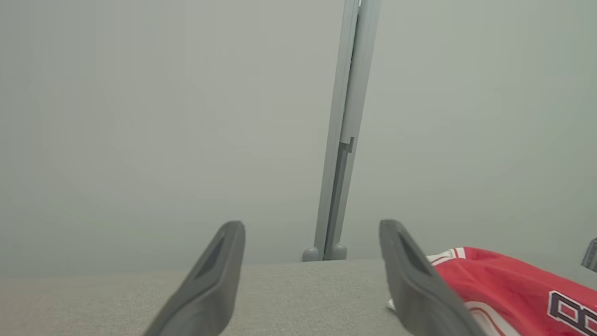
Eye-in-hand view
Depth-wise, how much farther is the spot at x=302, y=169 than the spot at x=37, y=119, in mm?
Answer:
In this image, the spot at x=302, y=169 is behind the spot at x=37, y=119 by roughly 155mm.
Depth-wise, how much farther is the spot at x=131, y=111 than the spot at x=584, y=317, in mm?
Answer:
In this image, the spot at x=131, y=111 is behind the spot at x=584, y=317 by roughly 328mm.
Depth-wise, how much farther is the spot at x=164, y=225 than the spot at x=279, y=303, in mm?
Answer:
In this image, the spot at x=164, y=225 is behind the spot at x=279, y=303 by roughly 304mm.
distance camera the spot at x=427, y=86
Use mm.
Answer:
In this image, the depth of the spot at x=427, y=86 is roughly 746mm.
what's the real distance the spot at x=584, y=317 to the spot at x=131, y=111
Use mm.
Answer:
The spot at x=131, y=111 lies at a distance from the spot at x=584, y=317 of about 665mm.
